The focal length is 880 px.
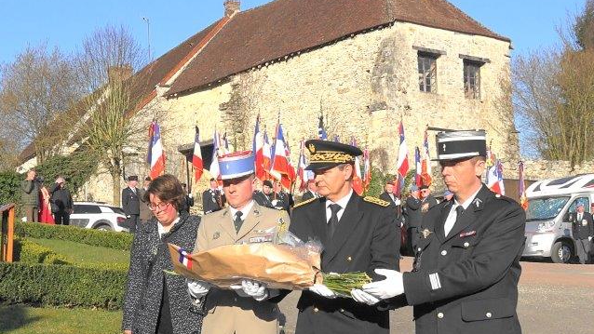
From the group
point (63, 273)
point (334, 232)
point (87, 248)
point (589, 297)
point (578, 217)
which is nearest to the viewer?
point (334, 232)

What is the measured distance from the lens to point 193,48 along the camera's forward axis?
5114 centimetres

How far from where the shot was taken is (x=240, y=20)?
5057 cm

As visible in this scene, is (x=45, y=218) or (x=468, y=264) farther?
(x=45, y=218)

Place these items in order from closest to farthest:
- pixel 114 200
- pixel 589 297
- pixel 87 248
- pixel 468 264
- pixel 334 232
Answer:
1. pixel 468 264
2. pixel 334 232
3. pixel 589 297
4. pixel 87 248
5. pixel 114 200

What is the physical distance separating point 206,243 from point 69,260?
12.4m

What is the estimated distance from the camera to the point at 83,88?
149 feet

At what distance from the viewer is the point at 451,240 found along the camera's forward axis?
14.4 feet

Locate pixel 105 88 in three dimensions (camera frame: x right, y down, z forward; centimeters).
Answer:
(-952, -392, 4350)

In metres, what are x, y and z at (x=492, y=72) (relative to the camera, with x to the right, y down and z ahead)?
(8.36, -4.06, 39.90)

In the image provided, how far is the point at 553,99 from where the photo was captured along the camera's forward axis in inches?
1759

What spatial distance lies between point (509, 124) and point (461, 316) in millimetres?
36774

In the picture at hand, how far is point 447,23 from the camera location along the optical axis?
3803 centimetres

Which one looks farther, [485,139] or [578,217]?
[578,217]

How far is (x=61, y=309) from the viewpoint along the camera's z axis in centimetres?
1146

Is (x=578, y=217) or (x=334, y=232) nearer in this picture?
(x=334, y=232)

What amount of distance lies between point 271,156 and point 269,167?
2014mm

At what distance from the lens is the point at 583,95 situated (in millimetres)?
43252

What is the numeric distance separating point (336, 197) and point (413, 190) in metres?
27.3

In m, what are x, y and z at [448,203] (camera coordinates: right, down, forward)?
(0.77, 0.19, 4.63)

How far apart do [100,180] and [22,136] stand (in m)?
6.08

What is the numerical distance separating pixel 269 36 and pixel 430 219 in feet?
131

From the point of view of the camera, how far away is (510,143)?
39793mm
